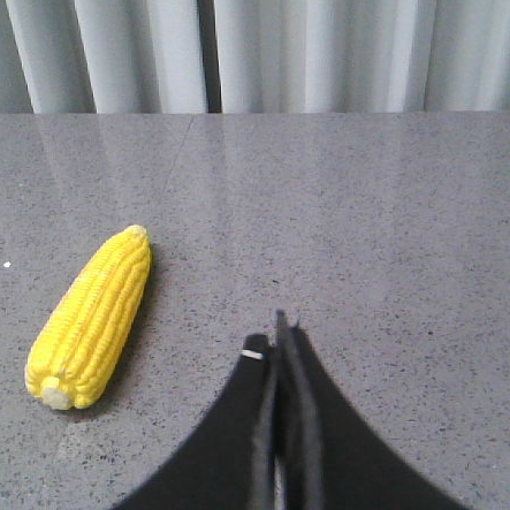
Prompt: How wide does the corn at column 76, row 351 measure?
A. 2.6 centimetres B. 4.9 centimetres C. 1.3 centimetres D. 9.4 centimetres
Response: B

